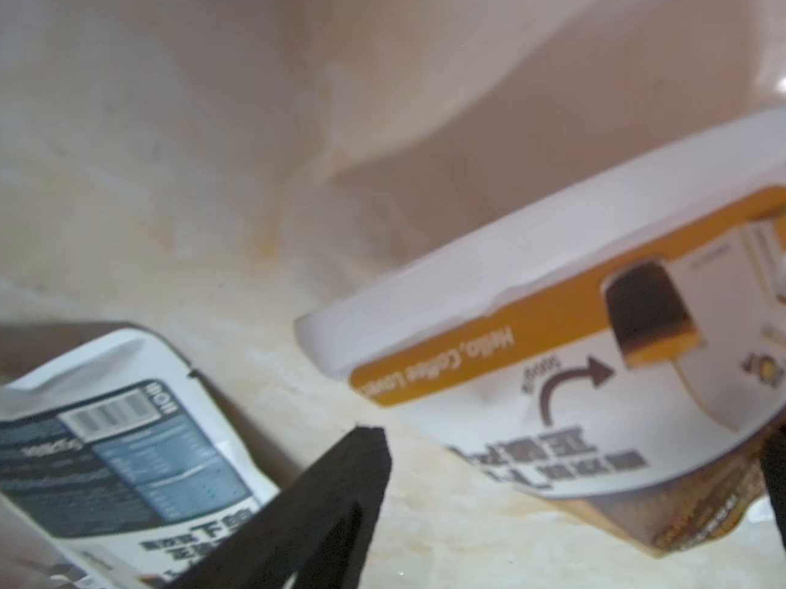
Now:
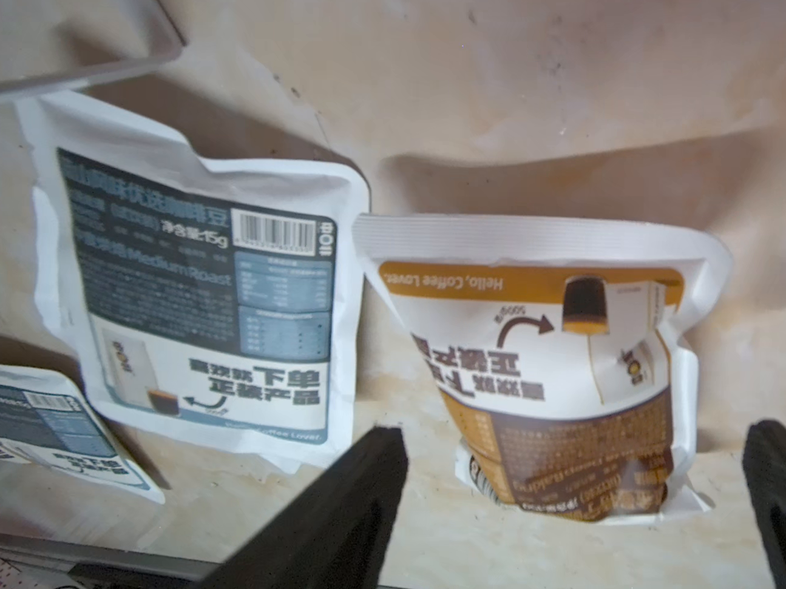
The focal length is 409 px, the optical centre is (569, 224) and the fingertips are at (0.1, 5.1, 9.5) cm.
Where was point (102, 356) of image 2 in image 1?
[86, 565]
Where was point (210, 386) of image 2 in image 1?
[172, 556]
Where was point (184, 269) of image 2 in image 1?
[69, 478]
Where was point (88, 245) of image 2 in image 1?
[4, 490]
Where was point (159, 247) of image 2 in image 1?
[38, 470]
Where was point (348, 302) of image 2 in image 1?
[227, 439]
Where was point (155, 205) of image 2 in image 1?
[4, 440]
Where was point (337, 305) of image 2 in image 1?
[220, 446]
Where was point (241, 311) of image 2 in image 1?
[139, 490]
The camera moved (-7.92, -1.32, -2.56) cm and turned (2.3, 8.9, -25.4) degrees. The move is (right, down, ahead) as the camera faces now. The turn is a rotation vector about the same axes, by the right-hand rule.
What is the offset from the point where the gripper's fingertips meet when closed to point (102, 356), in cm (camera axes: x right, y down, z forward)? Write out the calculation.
In image 1: (86, 565)
Lens distortion: small
Corrected for the turn = (86, 565) rotated by (-2.3, -8.9, 25.4) degrees = (-273, 358)
Parallax in x = -273 - 102 = -375 px
Pixels from centre = -273 - 569 = -842 px
Depth = (focal length * move right - pixels from centre * move ahead) / parallax = (409 * (-7.92) - (-842) * (-2.56)) / (-375) = (-3239.28 - 2155.52) / (-375) = -5394.8 / (-375) = 14.4 cm
Right of the camera ≈ -16.5 cm
Down from the camera ≈ 4.4 cm
From the fingertips = (right, down, depth) - fingertips = (-16.5, 4.4, 14.4) - (0.1, 5.1, 9.5) = (-16.6, -0.7, 4.9) cm
Is that point where the fingertips would close? no
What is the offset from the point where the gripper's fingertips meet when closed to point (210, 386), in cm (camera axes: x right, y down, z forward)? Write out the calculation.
In image 1: (172, 556)
Lens distortion: small
Corrected for the turn = (172, 556) rotated by (-2.3, -8.9, 25.4) degrees = (-138, 389)
Parallax in x = -138 - 210 = -348 px
Pixels from centre = -138 - 569 = -707 px
Depth = (focal length * move right - pixels from centre * move ahead) / parallax = (409 * (-7.92) - (-707) * (-2.56)) / (-348) = (-3239.28 - 1809.92) / (-348) = -5049.2 / (-348) = 14.5 cm
Right of the camera ≈ -12.8 cm
Down from the camera ≈ 5.4 cm
From the fingertips = (right, down, depth) - fingertips = (-12.8, 5.4, 14.5) - (0.1, 5.1, 9.5) = (-12.9, 0.3, 5.0) cm
Is that point where the fingertips would close? no
